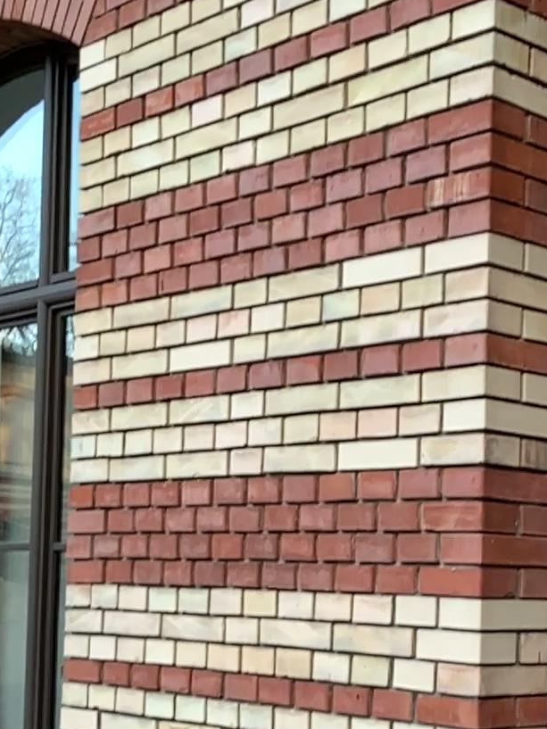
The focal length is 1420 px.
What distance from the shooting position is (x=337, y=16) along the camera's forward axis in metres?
3.45

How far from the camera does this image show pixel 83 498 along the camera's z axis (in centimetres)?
407

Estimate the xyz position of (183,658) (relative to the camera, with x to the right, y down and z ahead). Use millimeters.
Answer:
(-231, 754, 3611)

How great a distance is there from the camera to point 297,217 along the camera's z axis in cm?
347

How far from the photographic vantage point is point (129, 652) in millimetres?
3797

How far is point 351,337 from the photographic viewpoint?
3272mm

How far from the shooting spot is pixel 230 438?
3.57 m

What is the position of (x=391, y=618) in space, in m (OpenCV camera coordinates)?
(0.26, 0.56, 3.08)

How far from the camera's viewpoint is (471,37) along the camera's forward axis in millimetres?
3113

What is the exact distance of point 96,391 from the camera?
4067 millimetres

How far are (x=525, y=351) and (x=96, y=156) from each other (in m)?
1.73

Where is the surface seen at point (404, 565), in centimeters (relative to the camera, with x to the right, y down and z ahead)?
(29, 44, 307)

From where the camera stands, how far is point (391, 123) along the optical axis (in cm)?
326
